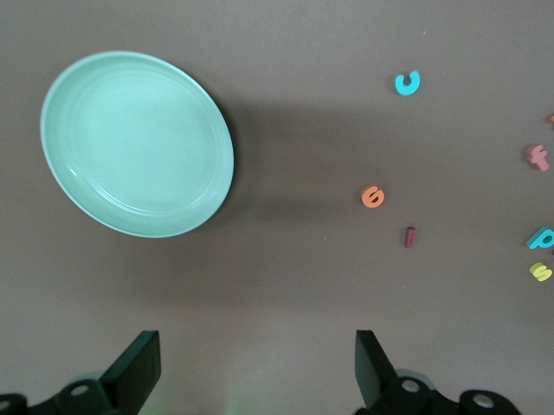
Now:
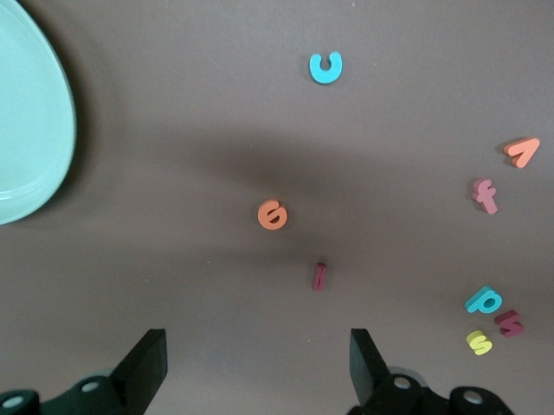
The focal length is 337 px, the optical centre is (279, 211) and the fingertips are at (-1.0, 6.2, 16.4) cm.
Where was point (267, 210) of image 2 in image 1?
[368, 194]
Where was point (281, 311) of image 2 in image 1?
[382, 267]
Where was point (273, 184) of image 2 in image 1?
[370, 174]
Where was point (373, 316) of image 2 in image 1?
[452, 261]
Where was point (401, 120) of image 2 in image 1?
[466, 112]
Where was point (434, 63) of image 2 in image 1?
[491, 65]
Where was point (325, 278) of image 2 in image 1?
[414, 238]
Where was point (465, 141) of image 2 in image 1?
[518, 118]
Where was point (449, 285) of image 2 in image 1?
[512, 230]
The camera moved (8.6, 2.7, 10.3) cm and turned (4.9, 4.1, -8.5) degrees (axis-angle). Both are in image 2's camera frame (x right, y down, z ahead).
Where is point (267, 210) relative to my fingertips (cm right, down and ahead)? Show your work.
Match in image 1: (368, 194)
Lens distortion: small
With the camera's turn undone = (368, 194) rotated by (-4.9, -4.1, 8.5) degrees = (342, 234)
Shift in x = 342 - 267 = 75 px
Pixels from centre = 342 - 279 = 63 px
Depth = (focal length * move right - pixels from centre * move ahead) / shift = (337 * 8.6 - 63 * 10.3) / 75 = (2898.2 - 648.9) / 75 = 2249.3 / 75 = 30.0 cm
Right of the camera = (x - centre x) * depth / focal length = (267 - 279) * 30.0 / 337 = -1.1 cm
Down from the camera = (y - centre y) * depth / focal length = (210 - 211) * 30.0 / 337 = -0.1 cm
From the fingertips = (right, down, depth) - fingertips = (-1.1, -0.1, 30.0) - (-1.0, 6.2, 16.4) = (-0.1, -6.3, 13.6) cm
If I closed now, would that point be between the fingertips? no
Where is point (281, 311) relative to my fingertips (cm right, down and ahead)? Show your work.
Match in image 1: (382, 267)
Lens distortion: small
With the camera's turn undone = (382, 267) rotated by (-4.9, -4.1, 8.5) degrees = (347, 309)
Shift in x = 347 - 281 = 66 px
Pixels from centre = 347 - 279 = 68 px
Depth = (focal length * move right - pixels from centre * move ahead) / shift = (337 * 8.6 - 68 * 10.3) / 66 = (2898.2 - 700.4) / 66 = 2197.8 / 66 = 33.3 cm
Right of the camera = (x - centre x) * depth / focal length = (281 - 279) * 33.3 / 337 = 0.2 cm
Down from the camera = (y - centre y) * depth / focal length = (311 - 211) * 33.3 / 337 = 9.9 cm
From the fingertips = (right, down, depth) - fingertips = (0.2, 9.9, 33.3) - (-1.0, 6.2, 16.4) = (1.2, 3.7, 16.9) cm
If I closed now, would that point be between the fingertips? no
